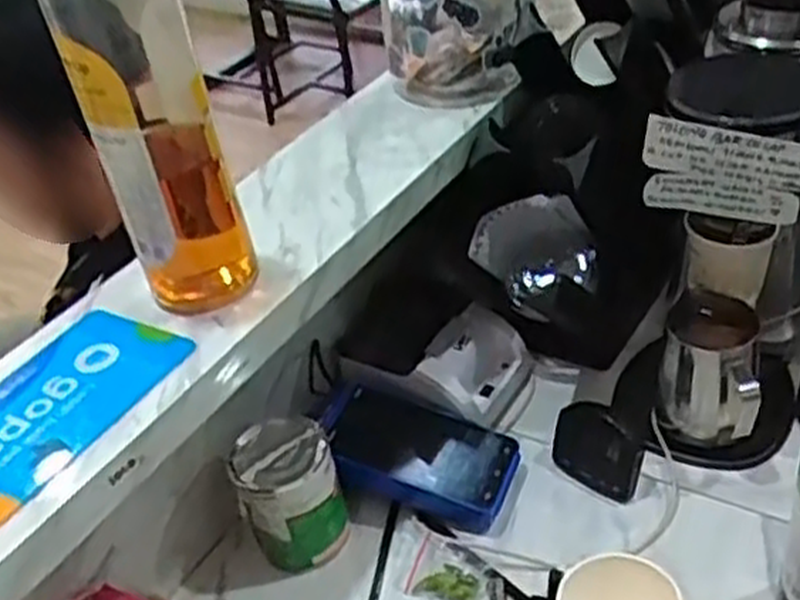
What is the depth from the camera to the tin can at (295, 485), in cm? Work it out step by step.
Opposite edges: (267, 420), (314, 568)
Real span across the view ≈ 12.2 cm
Span in the image = √((314 - 267)² + (568 - 420)²) = 155 px
Focal length ≈ 940 px
Distance from the camera = focal length · real span / span in the image = 940 · 12.2 / 155 = 74.0 cm
